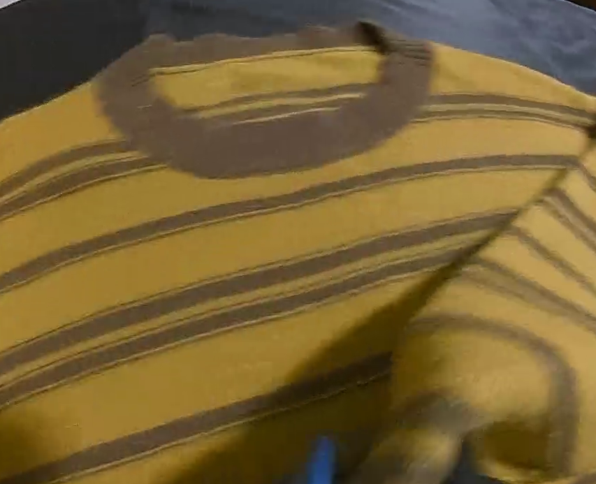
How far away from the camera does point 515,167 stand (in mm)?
236

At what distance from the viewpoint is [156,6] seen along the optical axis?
10.69 inches

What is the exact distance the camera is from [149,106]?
22.2 cm

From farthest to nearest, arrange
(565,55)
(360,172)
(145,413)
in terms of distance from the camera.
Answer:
(565,55) → (360,172) → (145,413)

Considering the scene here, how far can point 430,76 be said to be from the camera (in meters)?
0.252

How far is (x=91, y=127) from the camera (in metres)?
0.213

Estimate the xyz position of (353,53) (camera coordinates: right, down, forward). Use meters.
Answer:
(0.029, -0.121, 0.254)

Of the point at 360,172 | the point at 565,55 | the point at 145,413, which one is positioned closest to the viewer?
the point at 145,413

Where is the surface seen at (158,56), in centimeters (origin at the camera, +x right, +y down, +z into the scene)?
(-8.8, -11.5, 23.6)

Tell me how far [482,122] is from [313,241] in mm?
140

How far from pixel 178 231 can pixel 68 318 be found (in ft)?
0.216

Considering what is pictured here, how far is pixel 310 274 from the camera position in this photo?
7.70 inches

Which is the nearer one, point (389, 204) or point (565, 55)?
point (389, 204)

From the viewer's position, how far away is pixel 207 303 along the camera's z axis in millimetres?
184

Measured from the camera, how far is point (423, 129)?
0.240m

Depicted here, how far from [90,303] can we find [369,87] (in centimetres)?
18.7

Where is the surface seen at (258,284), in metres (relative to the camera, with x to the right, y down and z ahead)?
(-0.018, 0.019, 0.191)

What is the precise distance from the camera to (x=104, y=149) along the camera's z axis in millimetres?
211

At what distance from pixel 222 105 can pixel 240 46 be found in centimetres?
5.0

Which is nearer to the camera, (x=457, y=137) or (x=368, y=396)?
(x=368, y=396)

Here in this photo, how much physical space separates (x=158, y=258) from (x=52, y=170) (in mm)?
85

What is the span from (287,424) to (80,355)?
0.319 ft

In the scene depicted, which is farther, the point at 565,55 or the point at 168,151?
the point at 565,55
